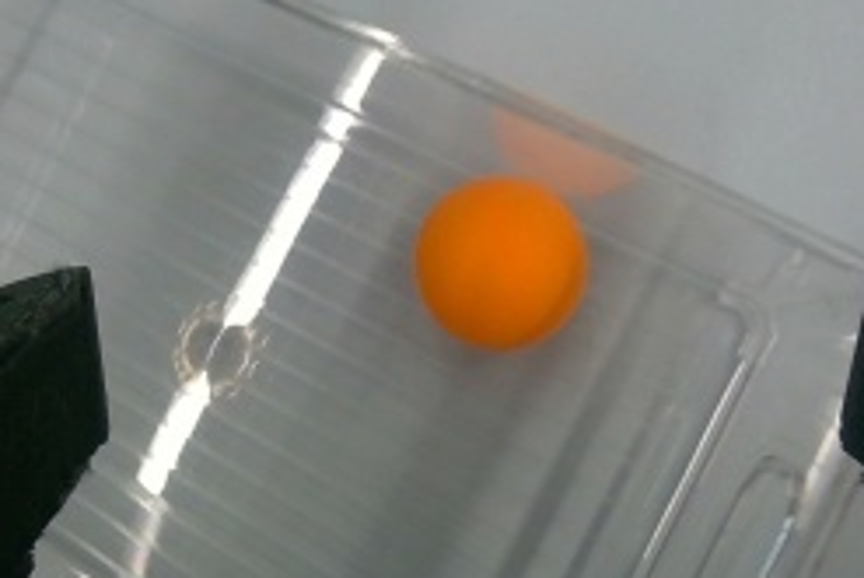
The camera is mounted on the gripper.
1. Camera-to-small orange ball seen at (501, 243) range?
6.6 inches.
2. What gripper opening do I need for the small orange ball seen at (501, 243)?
1.5 inches.
